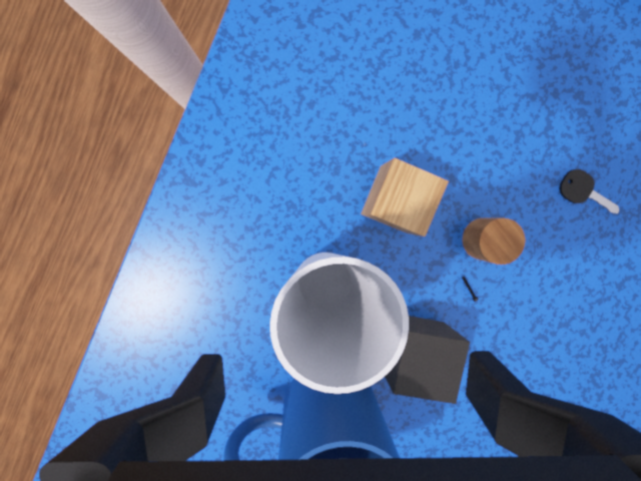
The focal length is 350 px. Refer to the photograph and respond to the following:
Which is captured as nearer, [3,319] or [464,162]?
[464,162]

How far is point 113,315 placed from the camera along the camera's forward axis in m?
0.28

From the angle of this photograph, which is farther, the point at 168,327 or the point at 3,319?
the point at 3,319

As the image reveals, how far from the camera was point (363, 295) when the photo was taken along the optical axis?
249 millimetres

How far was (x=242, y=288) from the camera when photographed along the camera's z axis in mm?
284

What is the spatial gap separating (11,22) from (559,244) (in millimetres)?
1238

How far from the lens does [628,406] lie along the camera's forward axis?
31.1 cm

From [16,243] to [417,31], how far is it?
107.4cm

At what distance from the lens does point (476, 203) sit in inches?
11.40

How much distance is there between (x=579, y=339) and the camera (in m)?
0.30

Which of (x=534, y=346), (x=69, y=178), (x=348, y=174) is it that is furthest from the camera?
(x=69, y=178)

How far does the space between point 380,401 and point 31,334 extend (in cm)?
102.6

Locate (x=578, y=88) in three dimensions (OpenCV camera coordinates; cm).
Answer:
(21.3, -12.6, 28.7)

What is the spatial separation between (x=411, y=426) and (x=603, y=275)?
0.697 ft

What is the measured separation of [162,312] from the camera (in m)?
0.28

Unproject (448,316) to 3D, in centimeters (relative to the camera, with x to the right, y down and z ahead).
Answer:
(10.9, 6.5, 29.6)

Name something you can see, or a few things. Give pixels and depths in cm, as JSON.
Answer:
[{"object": "cylinder", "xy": [494, 239], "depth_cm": 26.3}, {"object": "mug", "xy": [323, 426], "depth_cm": 20.6}, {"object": "key", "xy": [583, 189], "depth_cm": 29.0}, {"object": "cube", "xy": [405, 197], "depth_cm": 24.3}, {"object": "bolt", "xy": [470, 289], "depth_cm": 29.1}, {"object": "cup", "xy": [339, 324], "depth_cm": 25.1}]

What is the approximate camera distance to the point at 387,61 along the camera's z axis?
10.89 inches
